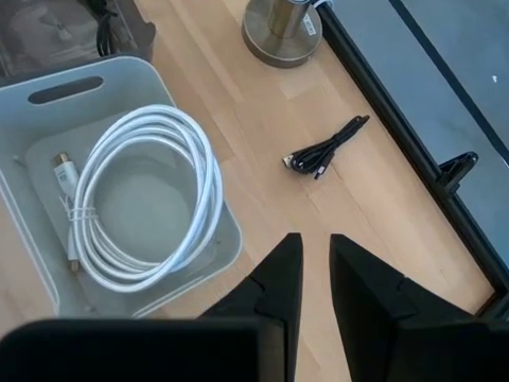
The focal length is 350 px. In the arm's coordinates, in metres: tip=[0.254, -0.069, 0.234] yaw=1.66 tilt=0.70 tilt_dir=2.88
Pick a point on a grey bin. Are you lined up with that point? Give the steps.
Grey bin: at (12, 138)
Going straight down, the gripper lands at: (224, 277)
Gap right in the image ≈ -0.185 m
Gap up in the image ≈ 0.106 m
Image right, in the arm's axes = (cos(yaw), sin(yaw)) = (cos(1.66), sin(1.66)) = (-0.089, 0.996)
Image up, in the arm's axes = (-sin(yaw), cos(yaw)) = (-0.996, -0.089)
Move = gap right * image right + gap up * image up = -0.185 * (-0.089, 0.996) + 0.106 * (-0.996, -0.089) = (-0.089, -0.194) m
Target = tip + move = (0.254, -0.069) + (-0.089, -0.194) = (0.165, -0.263) m
Distance to move = sqrt((-0.089)^2 + (-0.194)^2) = 0.213 m
Lined up (within 0.02 m)? 0.213 >= 0.02, so no
